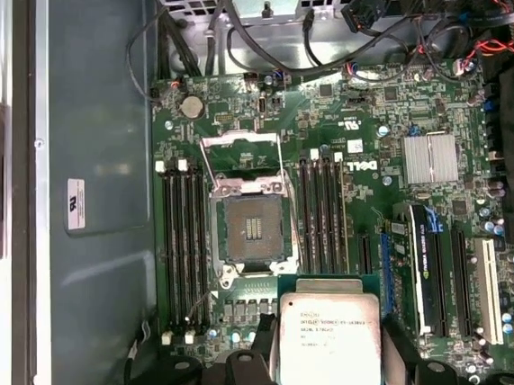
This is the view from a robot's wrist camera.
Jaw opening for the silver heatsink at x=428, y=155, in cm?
4.5 centimetres

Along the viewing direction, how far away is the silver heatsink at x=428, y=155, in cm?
30.9 centimetres

